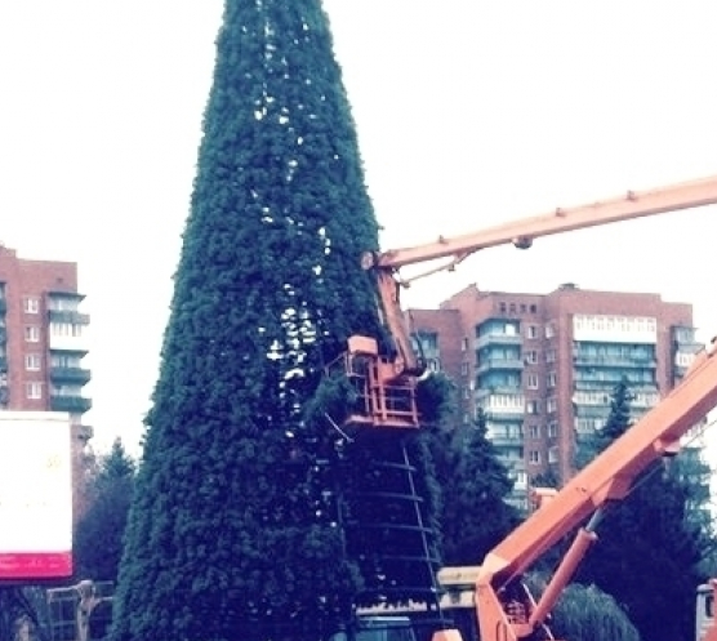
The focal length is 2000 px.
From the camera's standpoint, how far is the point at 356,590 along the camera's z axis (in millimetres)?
29752

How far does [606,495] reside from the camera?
90.9 ft

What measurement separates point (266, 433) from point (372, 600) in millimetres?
3141

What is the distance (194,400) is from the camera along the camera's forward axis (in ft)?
99.7

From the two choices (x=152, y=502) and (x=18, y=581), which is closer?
(x=152, y=502)

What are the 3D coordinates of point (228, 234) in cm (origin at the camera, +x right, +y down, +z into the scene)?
(-200, -133, 3084)

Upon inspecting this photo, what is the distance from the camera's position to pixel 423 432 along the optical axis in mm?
31360

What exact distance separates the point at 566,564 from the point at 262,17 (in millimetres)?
10209

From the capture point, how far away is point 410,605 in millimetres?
31545

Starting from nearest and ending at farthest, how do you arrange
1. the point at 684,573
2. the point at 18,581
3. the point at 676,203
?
1. the point at 676,203
2. the point at 18,581
3. the point at 684,573

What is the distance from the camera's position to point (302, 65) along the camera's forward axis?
31.7 metres

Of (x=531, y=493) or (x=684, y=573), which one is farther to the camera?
(x=684, y=573)

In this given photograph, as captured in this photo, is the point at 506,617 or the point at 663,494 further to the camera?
the point at 663,494

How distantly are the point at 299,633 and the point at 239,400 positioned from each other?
3.60m

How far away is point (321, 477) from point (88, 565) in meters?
38.0

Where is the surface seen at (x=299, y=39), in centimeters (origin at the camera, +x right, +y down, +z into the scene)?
(-94, -450, 3191)

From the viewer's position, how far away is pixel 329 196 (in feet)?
102

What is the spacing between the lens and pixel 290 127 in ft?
103

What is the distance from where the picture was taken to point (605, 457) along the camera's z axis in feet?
90.9

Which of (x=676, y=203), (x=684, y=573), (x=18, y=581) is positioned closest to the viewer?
(x=676, y=203)

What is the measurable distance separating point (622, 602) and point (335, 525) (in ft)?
96.9

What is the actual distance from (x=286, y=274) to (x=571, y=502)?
588cm

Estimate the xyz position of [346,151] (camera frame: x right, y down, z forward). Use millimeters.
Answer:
(-196, -2700, 31886)
